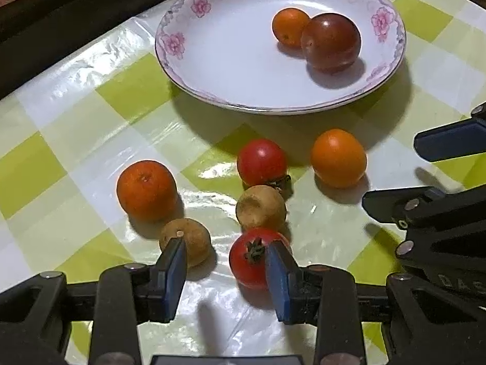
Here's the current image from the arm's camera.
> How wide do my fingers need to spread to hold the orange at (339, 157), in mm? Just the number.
34
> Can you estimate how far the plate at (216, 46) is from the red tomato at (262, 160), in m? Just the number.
0.126
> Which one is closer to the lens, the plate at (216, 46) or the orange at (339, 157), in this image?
orange
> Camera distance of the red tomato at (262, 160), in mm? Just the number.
209
